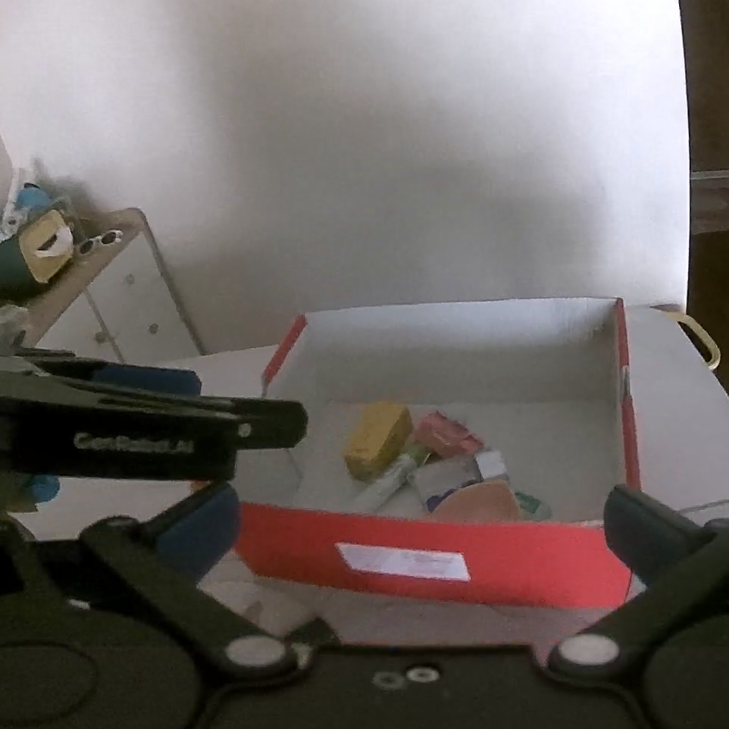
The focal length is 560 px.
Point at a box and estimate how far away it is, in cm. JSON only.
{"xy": [437, 561], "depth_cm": 31.0}
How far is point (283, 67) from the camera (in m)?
1.003
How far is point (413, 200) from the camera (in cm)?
117.8
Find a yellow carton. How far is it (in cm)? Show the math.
Location: (378, 439)
Opposite edges: (359, 480), (395, 403)
Apparent span = sqrt((395 - 359)^2 + (480 - 403)^2) = 85 px
Physical span: about 7.1 cm
Distance from the camera = focal length * physical span / apparent span = 560 * 7.1 / 85 = 46.8 cm
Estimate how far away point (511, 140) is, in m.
1.093
